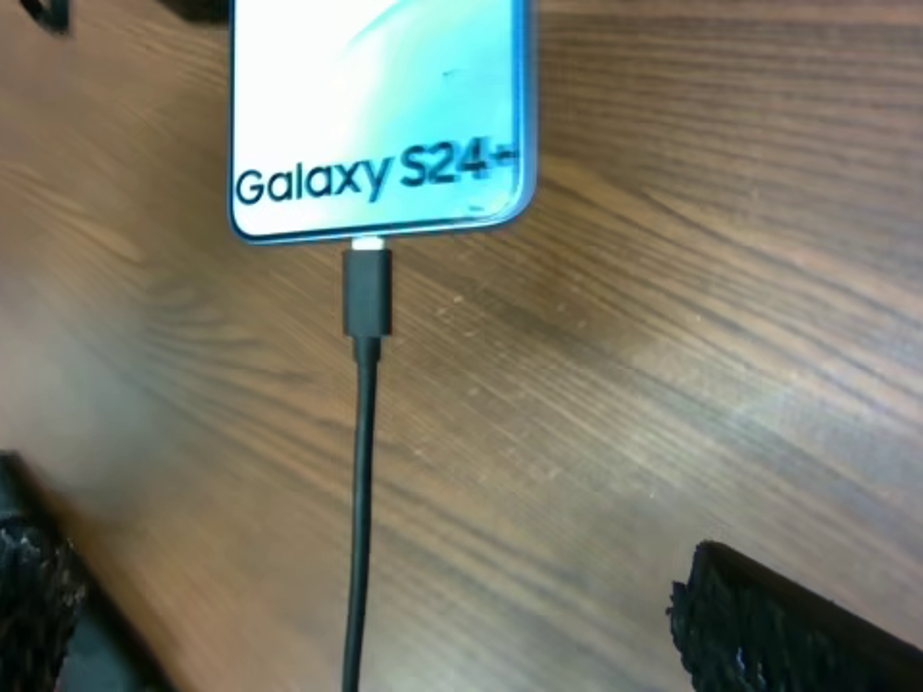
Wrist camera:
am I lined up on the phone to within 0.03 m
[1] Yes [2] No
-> 2
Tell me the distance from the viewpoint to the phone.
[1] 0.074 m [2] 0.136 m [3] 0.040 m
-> 2
